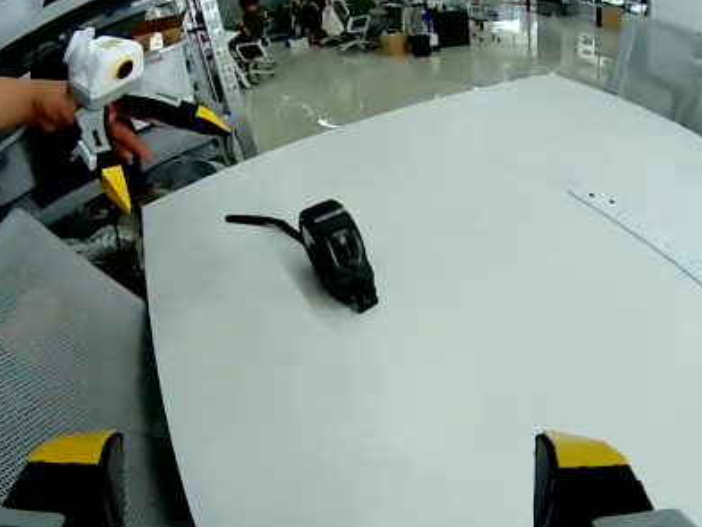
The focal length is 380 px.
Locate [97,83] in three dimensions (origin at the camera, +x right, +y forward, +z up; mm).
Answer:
(-238, 274, 174)

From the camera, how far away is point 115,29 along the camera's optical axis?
149.4 centimetres

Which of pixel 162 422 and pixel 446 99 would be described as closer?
pixel 162 422

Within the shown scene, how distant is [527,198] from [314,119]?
9.462ft

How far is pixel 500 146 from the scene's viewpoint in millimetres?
603

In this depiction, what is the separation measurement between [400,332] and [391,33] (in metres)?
5.218

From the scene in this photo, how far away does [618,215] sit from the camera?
430mm

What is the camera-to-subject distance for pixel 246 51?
4076 mm

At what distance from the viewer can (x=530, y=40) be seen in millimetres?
4403

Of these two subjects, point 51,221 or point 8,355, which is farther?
point 51,221

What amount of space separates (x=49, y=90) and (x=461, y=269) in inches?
19.43

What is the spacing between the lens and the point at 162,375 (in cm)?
33.7

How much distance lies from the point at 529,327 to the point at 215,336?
1.022 feet

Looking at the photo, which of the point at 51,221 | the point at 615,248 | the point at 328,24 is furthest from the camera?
the point at 328,24

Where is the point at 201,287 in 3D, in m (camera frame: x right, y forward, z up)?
(-0.179, 0.432, -0.029)

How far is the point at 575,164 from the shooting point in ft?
1.759

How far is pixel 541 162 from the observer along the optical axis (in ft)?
1.801

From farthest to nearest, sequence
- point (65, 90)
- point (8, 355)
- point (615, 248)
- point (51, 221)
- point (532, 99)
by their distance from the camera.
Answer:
point (51, 221) > point (532, 99) > point (615, 248) > point (65, 90) > point (8, 355)

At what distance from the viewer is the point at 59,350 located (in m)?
0.261

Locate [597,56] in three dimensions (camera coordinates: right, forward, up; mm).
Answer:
(3392, 3772, 2732)

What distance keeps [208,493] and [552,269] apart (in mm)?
397

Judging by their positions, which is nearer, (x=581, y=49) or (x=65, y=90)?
(x=65, y=90)

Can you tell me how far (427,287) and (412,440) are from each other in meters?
0.164
